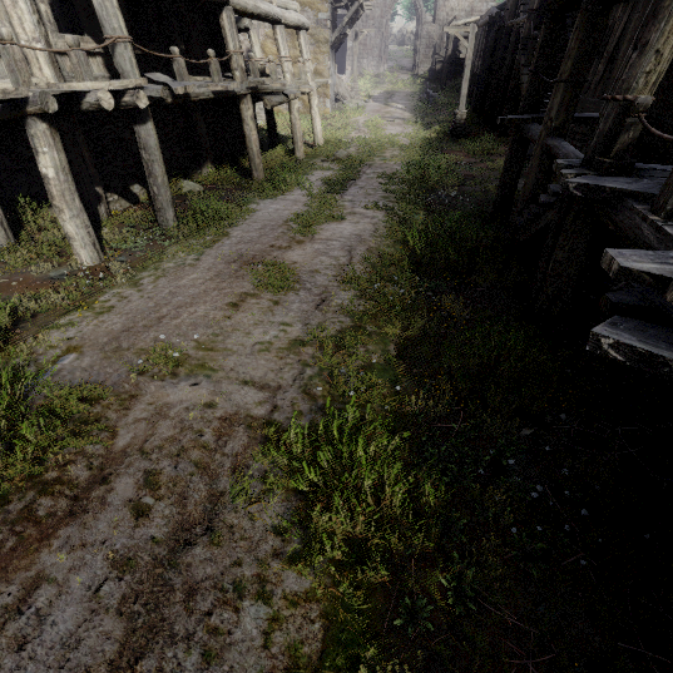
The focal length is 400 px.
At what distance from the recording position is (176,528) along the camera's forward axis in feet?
10.2

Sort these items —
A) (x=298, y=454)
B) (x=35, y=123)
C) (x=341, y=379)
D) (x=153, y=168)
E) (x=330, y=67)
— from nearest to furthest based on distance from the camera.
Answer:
(x=298, y=454) → (x=341, y=379) → (x=35, y=123) → (x=153, y=168) → (x=330, y=67)

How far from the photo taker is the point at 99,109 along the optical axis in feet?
22.5

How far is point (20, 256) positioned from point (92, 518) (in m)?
6.26

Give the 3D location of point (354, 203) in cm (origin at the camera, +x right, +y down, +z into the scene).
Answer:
(46, -351, 1031)

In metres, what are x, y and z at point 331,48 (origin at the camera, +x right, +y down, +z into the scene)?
(-0.34, -18.92, 25.22)

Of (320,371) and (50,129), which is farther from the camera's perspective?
(50,129)

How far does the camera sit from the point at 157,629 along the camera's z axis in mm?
2576

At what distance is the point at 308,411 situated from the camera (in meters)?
4.11

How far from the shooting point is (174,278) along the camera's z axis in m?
6.62

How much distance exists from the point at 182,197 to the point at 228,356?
8.62 metres

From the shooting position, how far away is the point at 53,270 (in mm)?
7261

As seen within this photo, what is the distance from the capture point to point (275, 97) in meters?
13.5

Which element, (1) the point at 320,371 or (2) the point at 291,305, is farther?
(2) the point at 291,305

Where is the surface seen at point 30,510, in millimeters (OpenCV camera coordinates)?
(-2369, 1337, 3267)

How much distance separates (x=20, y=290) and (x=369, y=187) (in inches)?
347

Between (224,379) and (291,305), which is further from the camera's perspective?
(291,305)

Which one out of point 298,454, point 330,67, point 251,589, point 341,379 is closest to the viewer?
point 251,589

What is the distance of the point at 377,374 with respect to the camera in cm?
470

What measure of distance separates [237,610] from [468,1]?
178 feet

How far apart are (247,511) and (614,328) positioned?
9.79 feet

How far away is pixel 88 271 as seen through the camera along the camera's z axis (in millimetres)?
7050

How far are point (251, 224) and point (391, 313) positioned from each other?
14.7 ft
